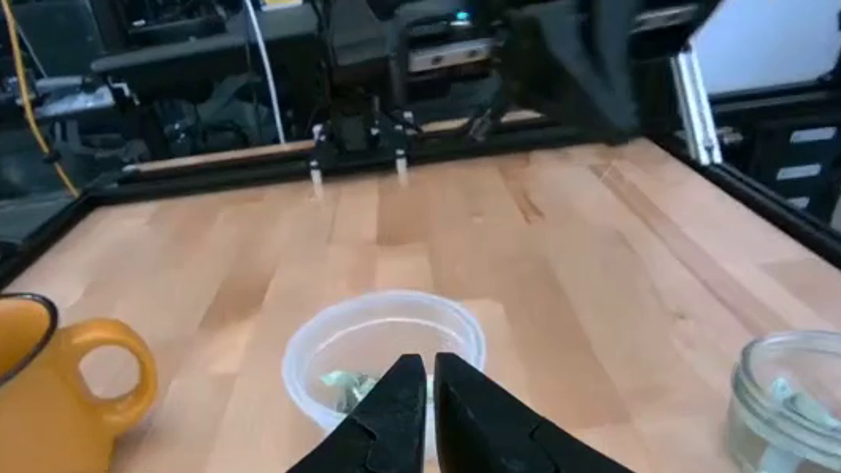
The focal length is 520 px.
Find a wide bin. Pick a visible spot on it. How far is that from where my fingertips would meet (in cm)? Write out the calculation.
Where the fingertips would meet: at (413, 380), depth ≈ 11.0 cm
Wide bin: at (386, 340), depth ≈ 31.9 cm
Forward = object depth - fingertip depth = 31.9 - 11.0 = 20.9 cm
Right of the fingertips ≈ 0.2 cm
Down from the fingertips ≈ 1.2 cm
Distance = √(forward² + right² + down²) = √(20.9² + 0.2² + 1.2²) = 20.9 cm
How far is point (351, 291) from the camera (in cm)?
42.8
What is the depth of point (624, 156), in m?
0.595
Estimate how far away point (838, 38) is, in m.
0.685
